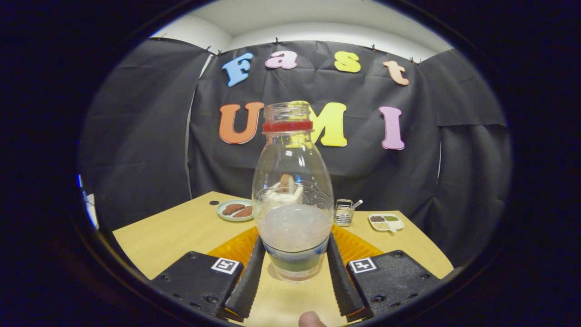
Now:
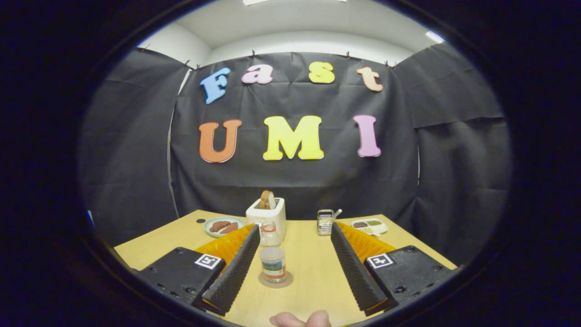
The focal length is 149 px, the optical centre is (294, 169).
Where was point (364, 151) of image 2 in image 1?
[388, 143]
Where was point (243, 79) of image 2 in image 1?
[267, 64]
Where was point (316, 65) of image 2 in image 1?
[342, 54]
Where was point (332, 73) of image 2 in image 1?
[357, 63]
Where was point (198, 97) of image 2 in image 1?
[220, 80]
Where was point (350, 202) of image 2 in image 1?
[370, 194]
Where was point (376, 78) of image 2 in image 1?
[402, 72]
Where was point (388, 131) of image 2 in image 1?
[412, 126]
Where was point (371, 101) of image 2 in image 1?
[397, 93]
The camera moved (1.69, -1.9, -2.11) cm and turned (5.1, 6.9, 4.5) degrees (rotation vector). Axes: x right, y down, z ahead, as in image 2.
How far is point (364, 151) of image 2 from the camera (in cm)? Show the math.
Same point in image 1: (388, 143)
Lens distortion: too large to triangulate
Depth ≈ 80.4 cm
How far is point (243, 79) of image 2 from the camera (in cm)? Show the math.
Same point in image 1: (267, 64)
Lens distortion: too large to triangulate
Depth ≈ 90.0 cm
